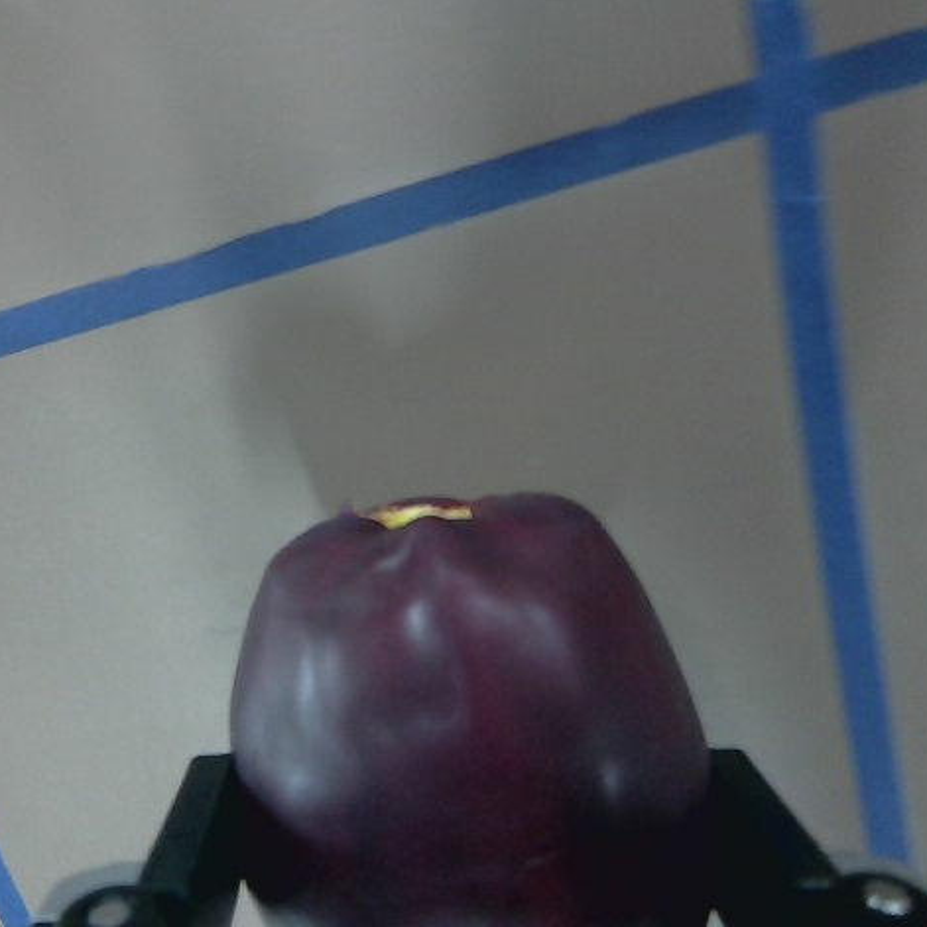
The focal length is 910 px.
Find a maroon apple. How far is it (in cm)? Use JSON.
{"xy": [469, 744], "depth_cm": 12.3}
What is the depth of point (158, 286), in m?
0.202
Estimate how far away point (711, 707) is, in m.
0.218
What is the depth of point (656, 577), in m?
0.210
